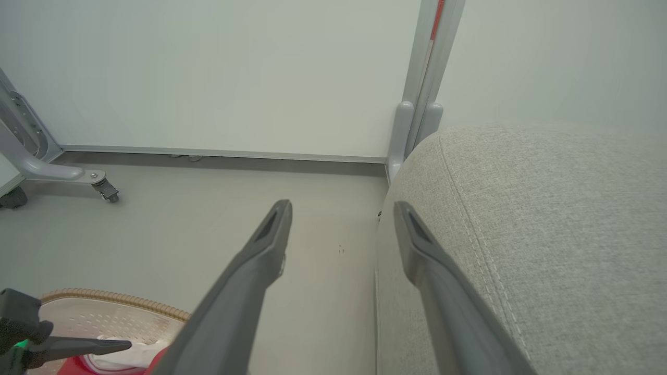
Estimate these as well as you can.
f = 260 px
For this image, determine the depth of the spot at pixel <529, 187>. Reply in plain English.
20.0 centimeters or so.

Going by depth from the camera, is the spot at pixel <262, 348> the nearer one relative to the spot at pixel <388, 287>?
No.

From this vantage point, how far off is the spot at pixel <56, 74>? Reply in plain English.
55.9 centimeters or so.

Quick one: depth of the spot at pixel <68, 130>? Reply in plain English.
Approximately 65.6 centimeters.

Camera-wise, the spot at pixel <479, 46> or the spot at pixel <232, 299>, which is closer? Reply in plain English.
The spot at pixel <232, 299>, I think.

